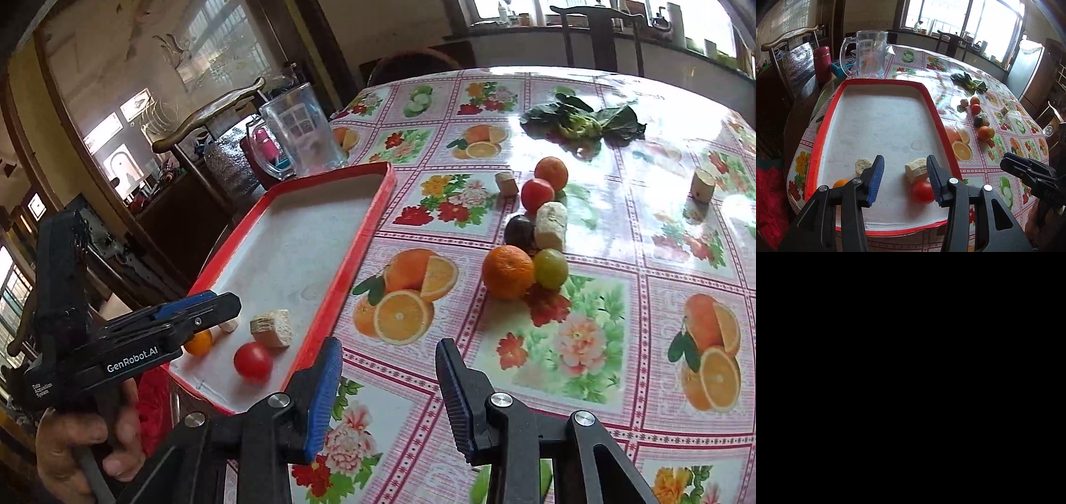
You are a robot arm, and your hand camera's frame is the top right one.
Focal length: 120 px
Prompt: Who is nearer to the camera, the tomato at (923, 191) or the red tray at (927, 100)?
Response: the tomato

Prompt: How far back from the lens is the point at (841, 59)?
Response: around 224 millimeters

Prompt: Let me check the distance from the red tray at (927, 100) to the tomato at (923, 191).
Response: around 200 millimeters

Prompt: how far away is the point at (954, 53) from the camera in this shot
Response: around 1220 millimeters

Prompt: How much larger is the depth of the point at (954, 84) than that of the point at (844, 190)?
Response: around 336 millimeters

